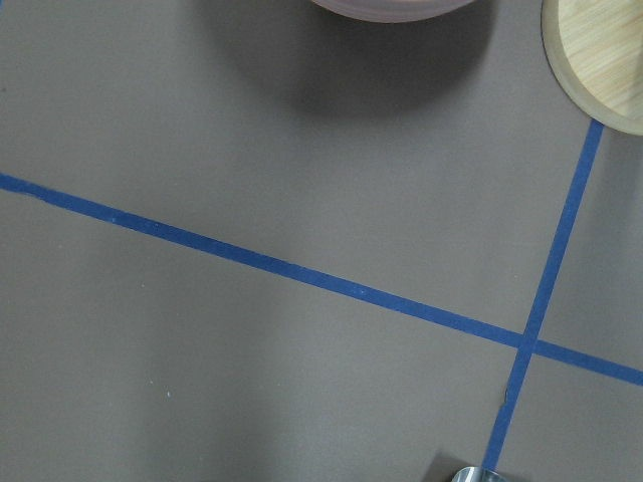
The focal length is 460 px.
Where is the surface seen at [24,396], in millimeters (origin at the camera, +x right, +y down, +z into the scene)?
(-193, 102, 299)

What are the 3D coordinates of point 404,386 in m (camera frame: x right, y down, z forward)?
(0.055, 0.098, 0.311)

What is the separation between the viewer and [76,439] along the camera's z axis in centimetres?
30.1

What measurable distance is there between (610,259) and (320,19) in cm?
25.4

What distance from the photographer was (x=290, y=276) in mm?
307

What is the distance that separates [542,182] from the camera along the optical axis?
314 millimetres

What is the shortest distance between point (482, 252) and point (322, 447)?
0.169 meters

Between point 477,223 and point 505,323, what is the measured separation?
0.231 feet

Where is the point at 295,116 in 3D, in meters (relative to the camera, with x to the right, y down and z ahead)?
(-0.018, -0.081, 0.307)

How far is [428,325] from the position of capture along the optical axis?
311 millimetres

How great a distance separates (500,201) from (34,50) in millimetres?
321

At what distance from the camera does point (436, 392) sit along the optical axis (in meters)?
0.312

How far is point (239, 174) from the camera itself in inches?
12.01

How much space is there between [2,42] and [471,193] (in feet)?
1.056

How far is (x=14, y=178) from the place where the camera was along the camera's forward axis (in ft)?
0.980

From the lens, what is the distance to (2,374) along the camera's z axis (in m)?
0.299

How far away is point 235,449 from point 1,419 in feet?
0.499

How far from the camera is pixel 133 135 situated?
0.990 ft
